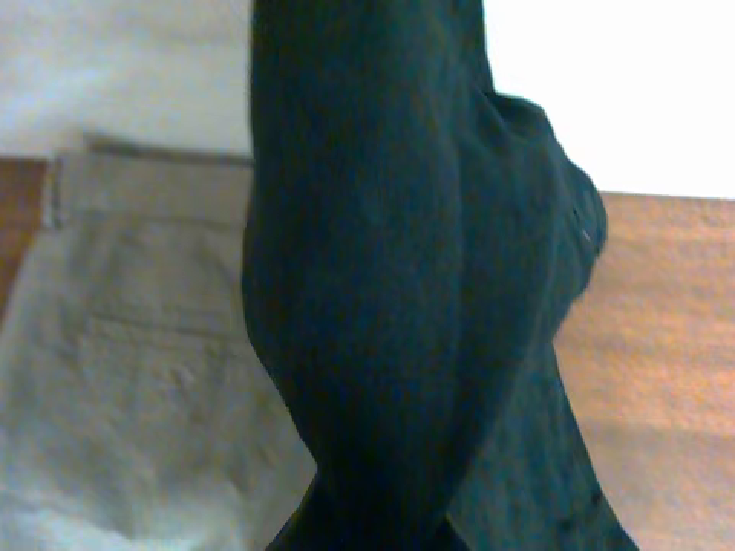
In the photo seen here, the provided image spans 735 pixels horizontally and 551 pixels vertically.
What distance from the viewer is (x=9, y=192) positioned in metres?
0.372

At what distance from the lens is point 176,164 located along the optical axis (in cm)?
33.9

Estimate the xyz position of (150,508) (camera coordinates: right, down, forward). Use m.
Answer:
(-0.117, 0.126, 0.268)

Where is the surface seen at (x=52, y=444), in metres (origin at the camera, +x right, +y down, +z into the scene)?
(-0.176, 0.095, 0.279)

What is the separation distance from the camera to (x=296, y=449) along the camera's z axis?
0.267 meters

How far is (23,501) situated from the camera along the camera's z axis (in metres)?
0.273

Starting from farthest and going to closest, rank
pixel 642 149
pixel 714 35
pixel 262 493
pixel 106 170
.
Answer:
pixel 106 170 → pixel 642 149 → pixel 262 493 → pixel 714 35

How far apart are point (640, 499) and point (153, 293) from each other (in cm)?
30.7

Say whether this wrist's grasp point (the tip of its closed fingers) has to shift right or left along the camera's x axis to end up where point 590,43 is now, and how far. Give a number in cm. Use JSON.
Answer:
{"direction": "right", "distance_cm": 9.8}

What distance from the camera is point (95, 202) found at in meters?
0.320

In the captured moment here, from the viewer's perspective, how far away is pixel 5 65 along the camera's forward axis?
0.281 m

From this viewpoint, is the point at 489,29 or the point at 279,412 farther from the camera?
the point at 279,412

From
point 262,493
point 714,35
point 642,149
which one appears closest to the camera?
point 714,35

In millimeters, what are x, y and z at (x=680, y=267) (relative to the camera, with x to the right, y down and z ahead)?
(200, -5, 310)

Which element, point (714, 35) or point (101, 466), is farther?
point (101, 466)

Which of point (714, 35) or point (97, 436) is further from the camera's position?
point (97, 436)

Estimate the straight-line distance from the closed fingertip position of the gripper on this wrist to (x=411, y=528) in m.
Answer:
0.037

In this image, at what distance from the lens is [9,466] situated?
0.277 m

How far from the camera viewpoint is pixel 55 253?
31.2cm

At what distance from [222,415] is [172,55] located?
0.637 ft

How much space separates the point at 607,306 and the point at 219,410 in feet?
0.791

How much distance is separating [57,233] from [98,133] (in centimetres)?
7.4

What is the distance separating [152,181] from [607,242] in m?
0.302

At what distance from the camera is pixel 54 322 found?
29.8cm

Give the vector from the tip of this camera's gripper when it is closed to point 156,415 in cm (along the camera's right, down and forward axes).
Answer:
(-12.0, 4.5, 18.7)

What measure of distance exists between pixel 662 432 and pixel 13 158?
1.592 feet

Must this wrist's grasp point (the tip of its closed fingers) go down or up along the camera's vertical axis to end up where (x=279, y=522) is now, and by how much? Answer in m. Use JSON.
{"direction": "down", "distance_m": 0.094}
